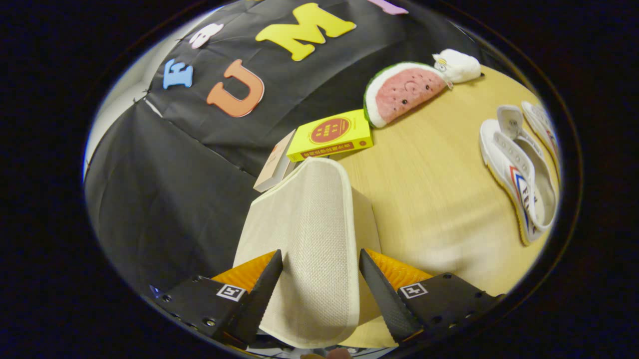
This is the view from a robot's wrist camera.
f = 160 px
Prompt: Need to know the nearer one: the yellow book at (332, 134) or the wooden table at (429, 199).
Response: wooden table

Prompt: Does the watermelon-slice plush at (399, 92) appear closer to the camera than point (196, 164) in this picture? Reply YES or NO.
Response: YES

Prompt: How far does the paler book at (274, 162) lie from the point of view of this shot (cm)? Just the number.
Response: 57

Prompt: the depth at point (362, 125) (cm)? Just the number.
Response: 43

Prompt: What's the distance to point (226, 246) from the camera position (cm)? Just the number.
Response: 70

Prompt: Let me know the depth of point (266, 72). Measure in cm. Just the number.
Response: 53

